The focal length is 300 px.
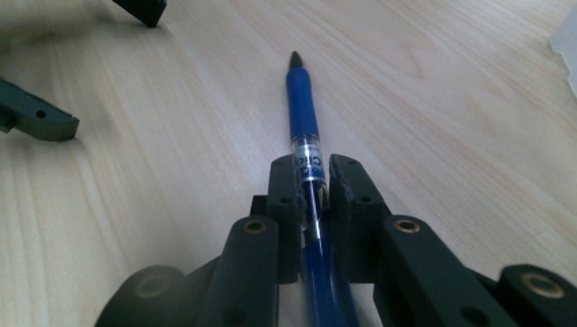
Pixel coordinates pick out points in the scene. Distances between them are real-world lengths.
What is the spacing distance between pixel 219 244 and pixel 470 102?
0.13 meters

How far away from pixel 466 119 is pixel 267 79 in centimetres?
9.4

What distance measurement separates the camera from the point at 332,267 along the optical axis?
8.2cm

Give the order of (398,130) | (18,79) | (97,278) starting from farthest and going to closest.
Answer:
1. (18,79)
2. (398,130)
3. (97,278)

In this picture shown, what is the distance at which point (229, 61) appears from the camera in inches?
6.16

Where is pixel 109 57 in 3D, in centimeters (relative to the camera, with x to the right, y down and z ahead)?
(-9.9, -5.8, 16.2)

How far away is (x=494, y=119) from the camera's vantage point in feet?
0.43

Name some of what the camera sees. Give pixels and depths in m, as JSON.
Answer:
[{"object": "blue pen", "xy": [301, 102], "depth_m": 0.126}]

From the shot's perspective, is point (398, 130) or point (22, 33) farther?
point (22, 33)

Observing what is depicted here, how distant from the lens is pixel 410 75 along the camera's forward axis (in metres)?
0.15

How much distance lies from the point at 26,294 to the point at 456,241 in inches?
5.90

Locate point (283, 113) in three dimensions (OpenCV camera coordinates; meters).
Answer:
(-0.002, -0.023, 0.137)

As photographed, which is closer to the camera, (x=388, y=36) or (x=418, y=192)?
(x=418, y=192)

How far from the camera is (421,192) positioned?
0.11 m

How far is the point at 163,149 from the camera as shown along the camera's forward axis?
12.9 centimetres

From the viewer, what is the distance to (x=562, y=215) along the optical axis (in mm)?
107

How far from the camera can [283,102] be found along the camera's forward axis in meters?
0.14
